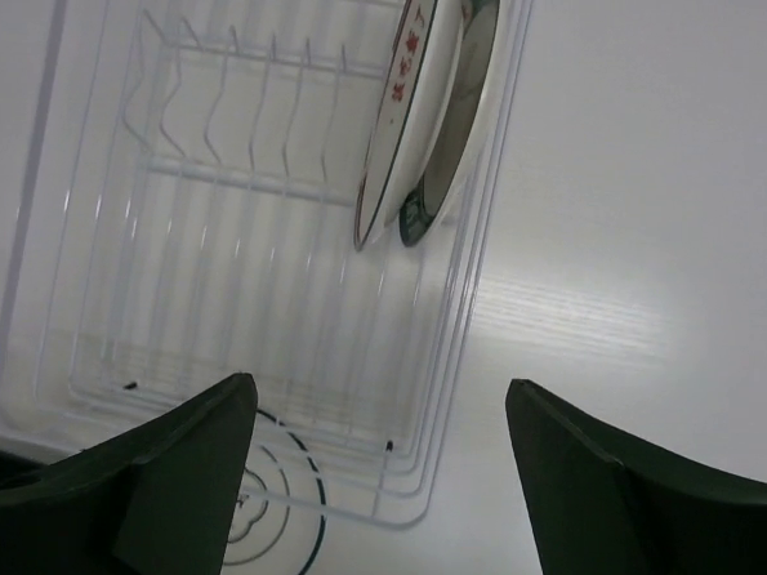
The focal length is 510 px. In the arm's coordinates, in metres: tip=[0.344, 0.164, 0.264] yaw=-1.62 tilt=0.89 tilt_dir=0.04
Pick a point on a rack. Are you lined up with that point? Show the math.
Rack: pixel (197, 258)
Where the gripper would land, going straight down: (419, 352)
Error right in the image ≈ -0.190 m
Error up in the image ≈ 0.082 m
Image right, in the arm's axes = (cos(yaw), sin(yaw)) = (cos(-1.62), sin(-1.62)) = (-0.049, -0.999)
Image up, in the arm's axes = (-sin(yaw), cos(yaw)) = (0.999, -0.049)
Move = error right · image right + error up · image up = -0.190 · (-0.049, -0.999) + 0.082 · (0.999, -0.049) = (0.091, 0.186) m
Target = tip + move = (0.344, 0.164) + (0.091, 0.186) = (0.435, 0.350) m
Distance to move = √(0.091² + 0.186²) = 0.207 m
Lined up (within 0.02 m)? 0.207 ≥ 0.02, so no
